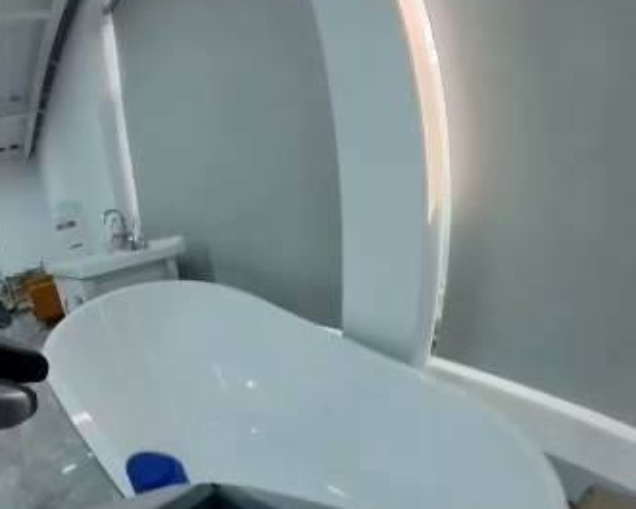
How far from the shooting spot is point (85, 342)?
2.162ft

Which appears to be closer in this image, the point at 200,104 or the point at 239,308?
the point at 239,308

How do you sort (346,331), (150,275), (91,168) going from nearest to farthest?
(346,331) → (150,275) → (91,168)

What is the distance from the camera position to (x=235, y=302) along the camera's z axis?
3.228ft

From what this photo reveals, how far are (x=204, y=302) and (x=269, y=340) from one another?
1.021 feet

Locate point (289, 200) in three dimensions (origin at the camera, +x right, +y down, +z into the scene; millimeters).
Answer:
(-95, -187, 1044)

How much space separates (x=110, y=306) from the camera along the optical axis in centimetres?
82.4

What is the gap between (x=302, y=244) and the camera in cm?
103.9

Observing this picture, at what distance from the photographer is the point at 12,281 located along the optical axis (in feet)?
10.018

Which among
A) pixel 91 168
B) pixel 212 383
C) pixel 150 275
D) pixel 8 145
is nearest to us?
pixel 212 383

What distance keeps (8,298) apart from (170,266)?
4549 mm

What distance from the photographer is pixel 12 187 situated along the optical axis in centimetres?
311.5

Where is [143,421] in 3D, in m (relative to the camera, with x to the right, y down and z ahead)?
(-0.537, 0.508, 0.691)

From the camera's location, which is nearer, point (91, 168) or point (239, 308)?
point (239, 308)

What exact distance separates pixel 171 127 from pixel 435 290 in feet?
4.428

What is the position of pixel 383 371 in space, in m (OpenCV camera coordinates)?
(0.159, 0.257, 0.644)

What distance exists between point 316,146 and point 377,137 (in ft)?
1.016

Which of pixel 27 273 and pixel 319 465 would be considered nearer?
pixel 319 465

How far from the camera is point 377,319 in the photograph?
29.06 inches

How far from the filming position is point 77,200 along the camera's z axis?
2.154 meters

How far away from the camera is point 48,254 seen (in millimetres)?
3568

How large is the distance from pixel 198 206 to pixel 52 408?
141.0cm

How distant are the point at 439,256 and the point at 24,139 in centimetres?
557.6
